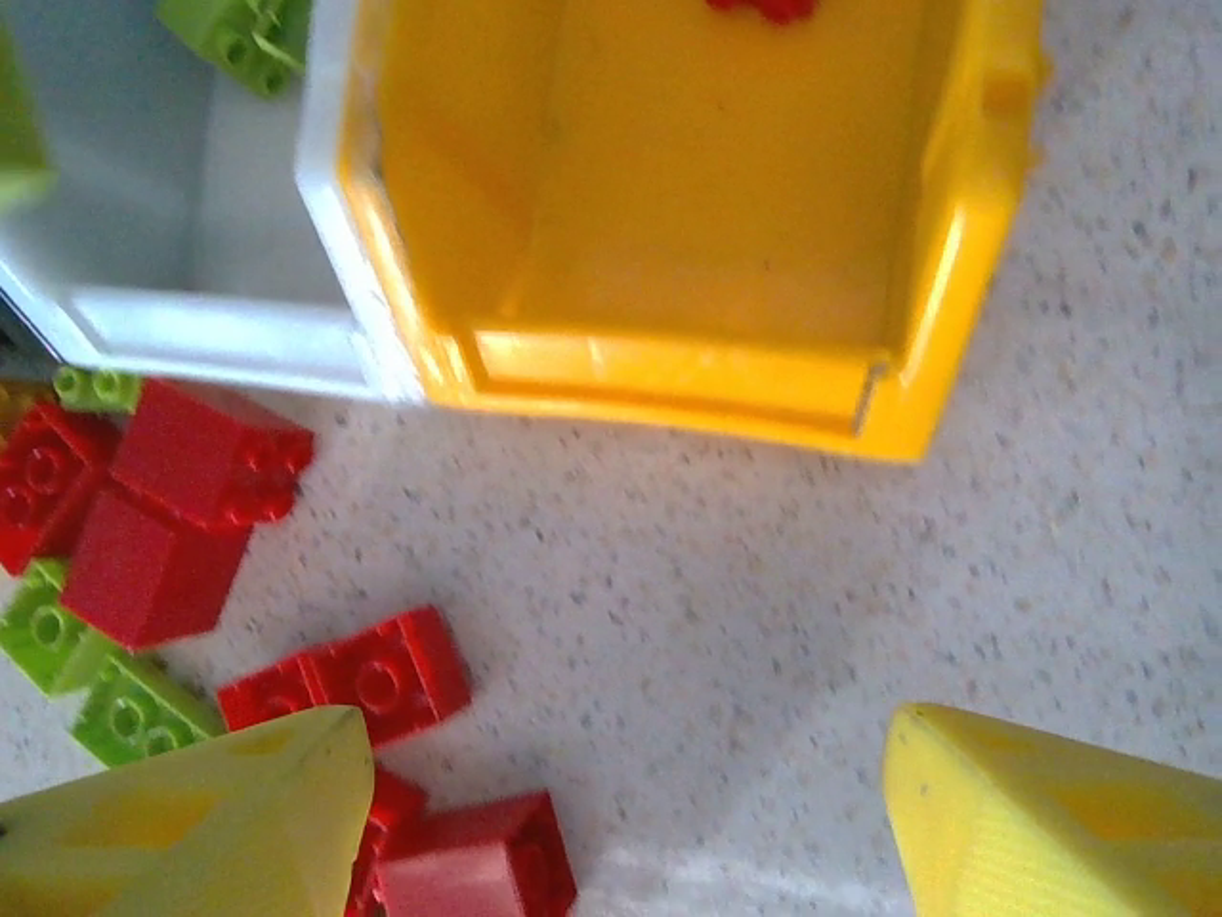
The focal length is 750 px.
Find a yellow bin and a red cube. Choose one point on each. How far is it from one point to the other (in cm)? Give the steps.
Yellow bin: at (655, 211), depth ≈ 20.5 cm
Red cube: at (489, 860), depth ≈ 18.4 cm
Difference in the image plane ≈ 17.3 cm
Depth difference = 20.5 − 18.4 = 2.1 cm
Distance = √(difference in the image plane² + depth difference²) = √(17.3² + 2.1²) = 17.4 cm
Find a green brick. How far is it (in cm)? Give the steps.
Position in the image: (48, 640)
Edge pixels: (18, 591), (99, 672)
Apparent size = √((99 − 18)² + (672 − 591)²) = 115 px
Physical size ≈ 3.7 cm
Depth = focal length × physical size ÷ apparent size = 750 × 3.7 ÷ 115 = 24.1 cm
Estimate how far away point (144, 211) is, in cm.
22.8
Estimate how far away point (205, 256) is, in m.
0.246
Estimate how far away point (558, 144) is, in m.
0.211
